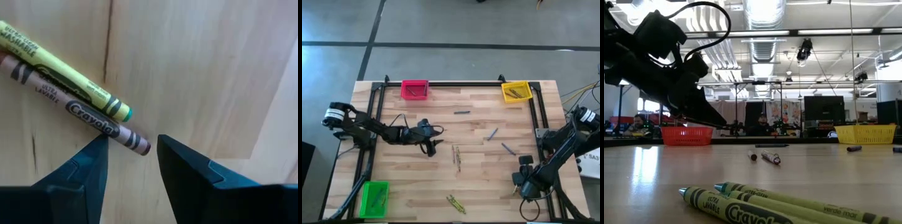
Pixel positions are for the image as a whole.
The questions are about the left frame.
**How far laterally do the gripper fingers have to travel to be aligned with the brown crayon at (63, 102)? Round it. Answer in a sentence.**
Centering the tool tip on the brown crayon at (63, 102) calls for a sideways translation of 4 cm left.

